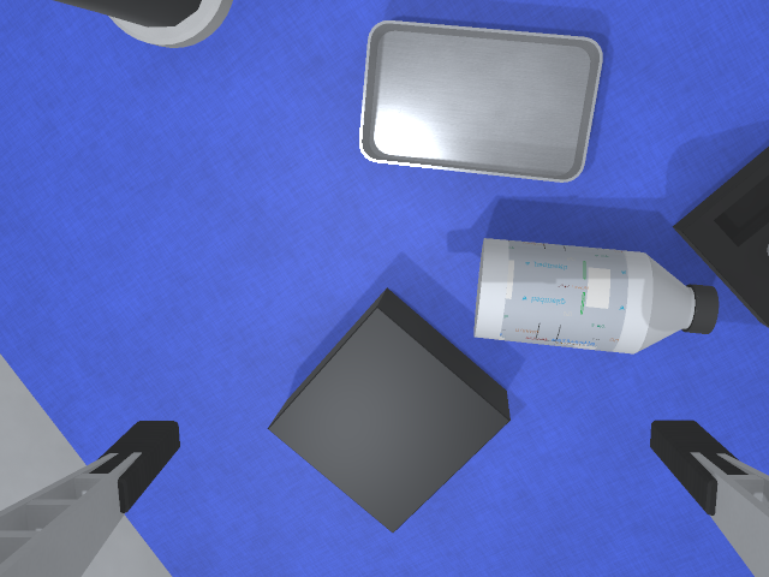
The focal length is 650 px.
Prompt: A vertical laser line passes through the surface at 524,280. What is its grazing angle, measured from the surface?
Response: around 64°

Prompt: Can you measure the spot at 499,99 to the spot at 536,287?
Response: around 12.7 cm

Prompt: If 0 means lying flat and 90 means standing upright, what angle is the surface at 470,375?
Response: around 90°

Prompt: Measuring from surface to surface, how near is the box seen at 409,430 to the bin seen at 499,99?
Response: around 8.7 cm

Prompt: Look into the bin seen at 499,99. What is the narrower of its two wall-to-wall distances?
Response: around 8.0 cm

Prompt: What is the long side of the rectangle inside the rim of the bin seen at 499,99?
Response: around 13.4 cm

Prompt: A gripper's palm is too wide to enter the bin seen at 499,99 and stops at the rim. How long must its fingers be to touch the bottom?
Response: around 3.1 cm

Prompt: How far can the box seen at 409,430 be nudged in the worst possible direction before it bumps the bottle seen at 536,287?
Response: around 2.3 cm

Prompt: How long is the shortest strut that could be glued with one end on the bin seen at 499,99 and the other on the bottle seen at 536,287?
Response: around 3.8 cm

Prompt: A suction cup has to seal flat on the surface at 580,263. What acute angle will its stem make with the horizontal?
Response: around 37°

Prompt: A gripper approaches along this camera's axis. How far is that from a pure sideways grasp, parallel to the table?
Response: around 74°

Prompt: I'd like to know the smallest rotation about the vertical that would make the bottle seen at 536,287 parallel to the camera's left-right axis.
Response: around 4°

